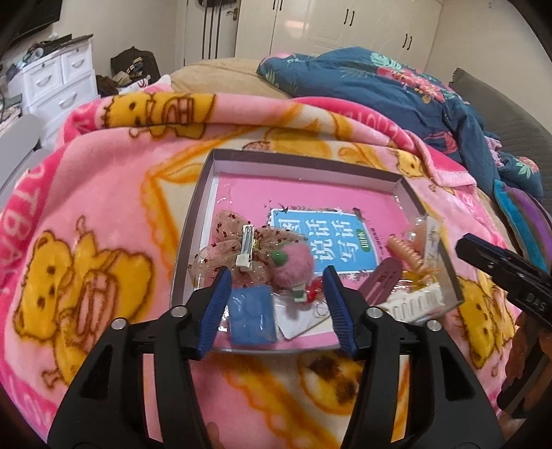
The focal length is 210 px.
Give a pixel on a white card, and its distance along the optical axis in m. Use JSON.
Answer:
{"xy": [300, 319], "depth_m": 0.165}

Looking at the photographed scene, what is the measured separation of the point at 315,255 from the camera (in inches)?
8.63

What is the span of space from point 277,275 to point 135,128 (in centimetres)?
32.8

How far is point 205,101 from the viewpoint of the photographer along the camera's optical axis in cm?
30.1

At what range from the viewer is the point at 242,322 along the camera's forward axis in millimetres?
133

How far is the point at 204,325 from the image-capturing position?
7.3 cm

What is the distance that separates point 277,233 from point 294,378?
5.24 inches

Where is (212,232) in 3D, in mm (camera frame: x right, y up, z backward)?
(-67, -13, -218)

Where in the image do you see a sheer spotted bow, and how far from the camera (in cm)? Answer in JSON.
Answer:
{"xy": [235, 249], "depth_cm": 18.2}

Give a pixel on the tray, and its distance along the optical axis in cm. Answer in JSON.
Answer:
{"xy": [193, 221], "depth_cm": 19.4}

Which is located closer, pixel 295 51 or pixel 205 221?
pixel 205 221

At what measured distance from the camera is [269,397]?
12.4 cm

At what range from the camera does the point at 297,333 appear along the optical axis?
158mm

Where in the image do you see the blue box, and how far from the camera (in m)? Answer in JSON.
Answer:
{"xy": [252, 316], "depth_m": 0.135}

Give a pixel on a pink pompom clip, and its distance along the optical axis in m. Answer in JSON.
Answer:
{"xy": [297, 263], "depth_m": 0.166}

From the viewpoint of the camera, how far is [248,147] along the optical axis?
336 millimetres

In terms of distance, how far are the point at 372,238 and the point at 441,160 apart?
40.3 cm

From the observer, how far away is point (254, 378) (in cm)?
13.5

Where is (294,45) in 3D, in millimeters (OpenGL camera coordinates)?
(211, 1974, -1802)

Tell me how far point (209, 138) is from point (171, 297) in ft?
0.955

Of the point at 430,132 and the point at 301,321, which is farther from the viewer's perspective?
the point at 430,132

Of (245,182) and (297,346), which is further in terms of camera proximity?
(245,182)
